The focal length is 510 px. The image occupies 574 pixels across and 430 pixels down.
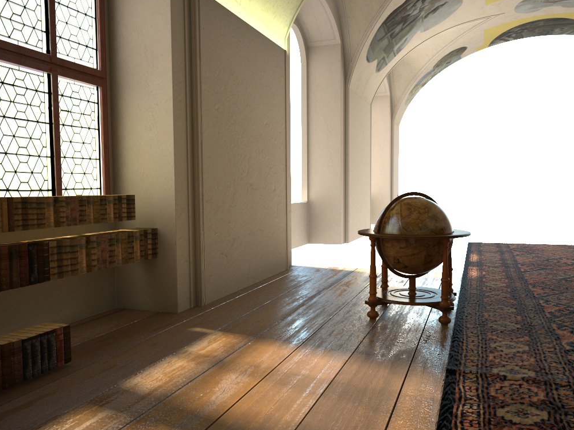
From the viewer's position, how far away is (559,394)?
3.57 meters

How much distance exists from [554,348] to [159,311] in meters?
4.30

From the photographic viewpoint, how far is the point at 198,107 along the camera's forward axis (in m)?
6.38

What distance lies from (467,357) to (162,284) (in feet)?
11.8

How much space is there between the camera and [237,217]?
7.46 meters

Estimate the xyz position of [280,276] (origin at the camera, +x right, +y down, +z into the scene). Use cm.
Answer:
(-11, 105, 869)

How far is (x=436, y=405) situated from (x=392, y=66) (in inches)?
577

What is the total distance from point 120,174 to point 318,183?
788 centimetres

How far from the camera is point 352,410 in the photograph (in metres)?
3.39

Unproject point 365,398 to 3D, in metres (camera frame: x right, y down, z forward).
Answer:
(0.56, 1.30, 3.59)

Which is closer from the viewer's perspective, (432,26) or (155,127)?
(155,127)

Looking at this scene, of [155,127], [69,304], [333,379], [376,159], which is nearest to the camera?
[333,379]

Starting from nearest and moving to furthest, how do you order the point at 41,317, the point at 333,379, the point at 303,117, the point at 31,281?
the point at 333,379
the point at 31,281
the point at 41,317
the point at 303,117

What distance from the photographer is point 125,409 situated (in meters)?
3.44

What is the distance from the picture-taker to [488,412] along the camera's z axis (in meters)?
3.29

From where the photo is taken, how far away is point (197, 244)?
6.46 m

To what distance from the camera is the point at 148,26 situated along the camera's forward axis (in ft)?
19.9

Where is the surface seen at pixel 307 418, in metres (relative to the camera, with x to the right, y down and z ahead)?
(0.13, 1.32, 3.27)

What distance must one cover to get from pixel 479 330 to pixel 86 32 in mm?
5449

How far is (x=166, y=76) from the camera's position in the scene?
6.02m

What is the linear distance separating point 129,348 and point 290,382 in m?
1.73

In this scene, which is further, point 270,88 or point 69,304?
point 270,88

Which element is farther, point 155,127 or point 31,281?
point 155,127
